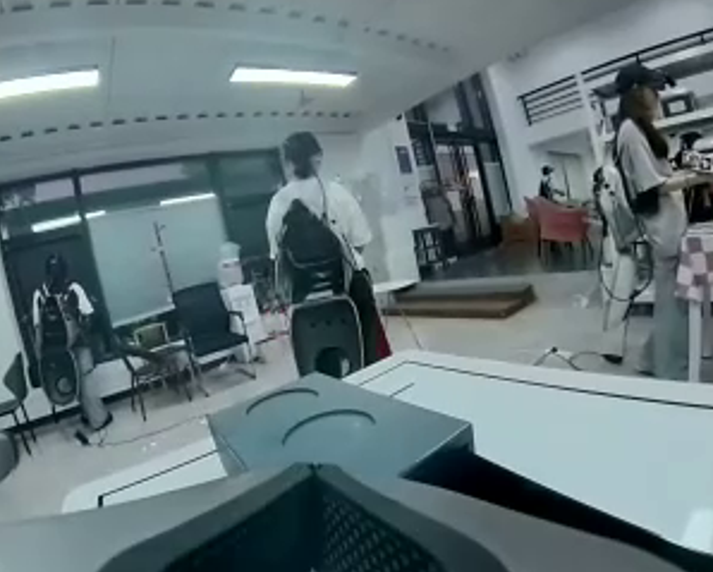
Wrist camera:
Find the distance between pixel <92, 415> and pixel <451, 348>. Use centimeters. Approximately 317.1 cm.
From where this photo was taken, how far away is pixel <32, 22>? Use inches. It's about 55.1 in away.
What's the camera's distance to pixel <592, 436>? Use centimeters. The camera is 29.9 cm from pixel <592, 436>.
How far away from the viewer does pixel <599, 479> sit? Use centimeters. 24.5 cm.
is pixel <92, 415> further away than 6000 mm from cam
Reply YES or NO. NO
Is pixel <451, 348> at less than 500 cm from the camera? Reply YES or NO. YES
